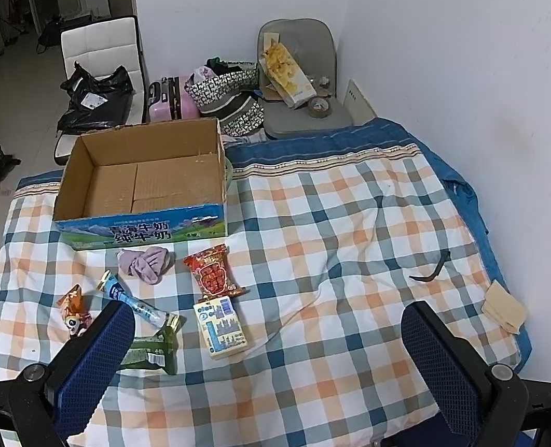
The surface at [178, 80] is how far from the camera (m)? roughly 1.364 meters
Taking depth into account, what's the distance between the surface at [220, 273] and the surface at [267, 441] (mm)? roughly 299 millimeters
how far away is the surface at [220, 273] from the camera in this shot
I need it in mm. roughly 553 millimeters
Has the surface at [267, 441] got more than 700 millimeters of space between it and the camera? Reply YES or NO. NO
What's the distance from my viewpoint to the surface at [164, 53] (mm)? roughly 1311 millimeters
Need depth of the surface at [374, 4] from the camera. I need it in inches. roughly 39.5 inches
